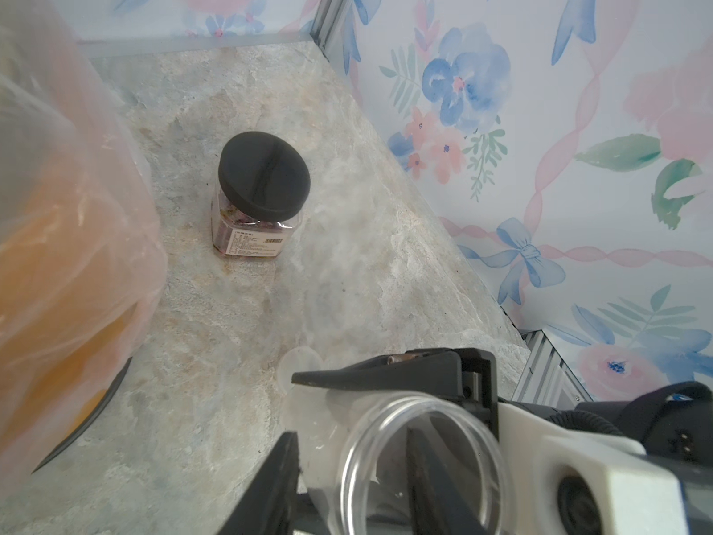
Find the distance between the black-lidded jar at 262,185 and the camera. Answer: The camera is 274mm from the black-lidded jar at 262,185.
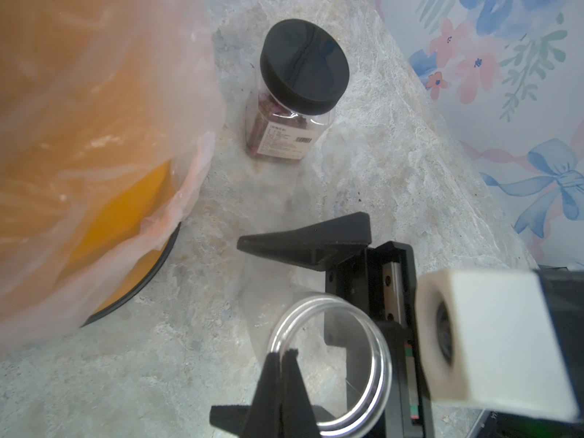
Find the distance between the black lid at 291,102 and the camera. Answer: The camera is 220mm from the black lid at 291,102.
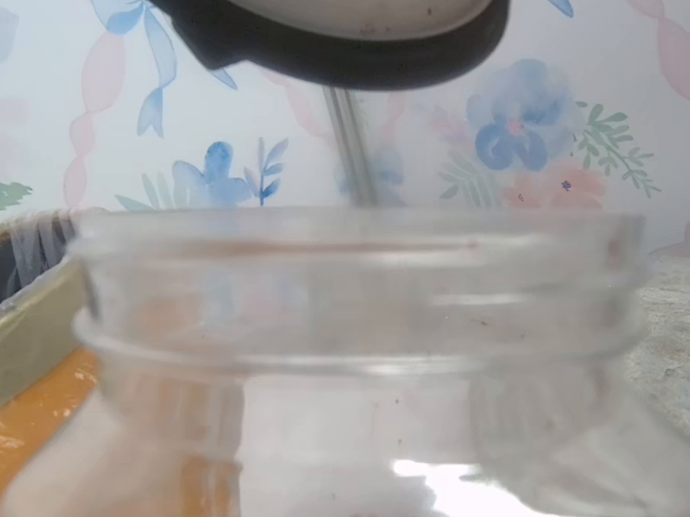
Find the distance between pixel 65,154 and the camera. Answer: The camera is 576mm from pixel 65,154.
